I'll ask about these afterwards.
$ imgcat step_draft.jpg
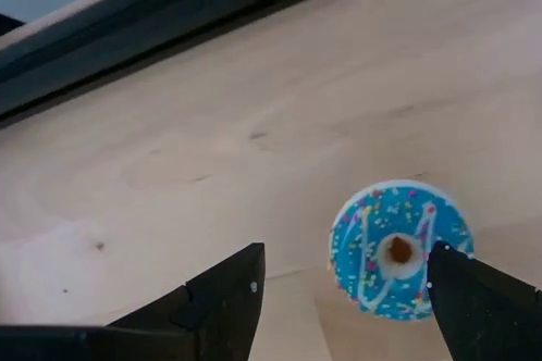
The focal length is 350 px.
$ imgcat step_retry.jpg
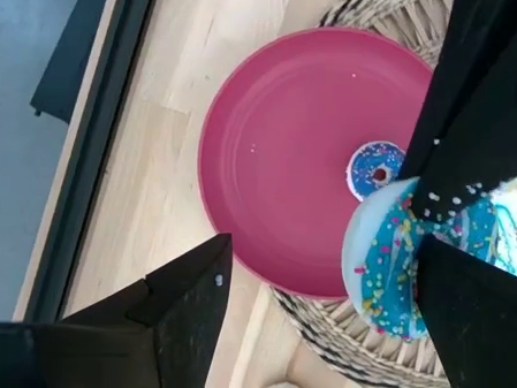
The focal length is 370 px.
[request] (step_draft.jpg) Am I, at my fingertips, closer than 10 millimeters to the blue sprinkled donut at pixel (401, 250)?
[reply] No
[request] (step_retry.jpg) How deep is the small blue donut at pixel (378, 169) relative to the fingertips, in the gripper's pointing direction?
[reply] Approximately 167 millimeters
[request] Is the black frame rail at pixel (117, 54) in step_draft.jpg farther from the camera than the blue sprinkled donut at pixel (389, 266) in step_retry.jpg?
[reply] Yes
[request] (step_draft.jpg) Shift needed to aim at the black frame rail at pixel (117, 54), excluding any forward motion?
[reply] Left 82 millimeters; up 62 millimeters
